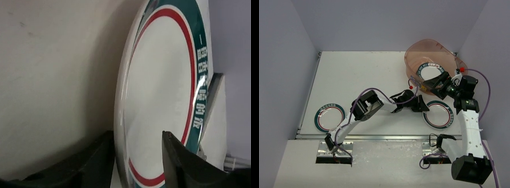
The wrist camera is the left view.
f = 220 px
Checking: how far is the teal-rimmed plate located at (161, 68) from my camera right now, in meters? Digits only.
0.193
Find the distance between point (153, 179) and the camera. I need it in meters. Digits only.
0.197
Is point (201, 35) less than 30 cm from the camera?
yes
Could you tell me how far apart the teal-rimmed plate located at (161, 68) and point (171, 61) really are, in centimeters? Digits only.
2.4
